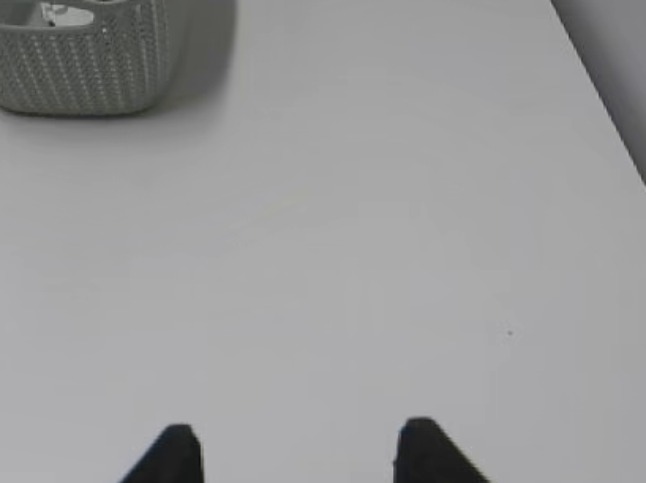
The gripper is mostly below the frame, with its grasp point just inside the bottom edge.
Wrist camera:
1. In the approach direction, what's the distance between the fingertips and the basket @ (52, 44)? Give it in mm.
395 mm.
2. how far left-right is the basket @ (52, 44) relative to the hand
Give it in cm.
14.2 cm left.
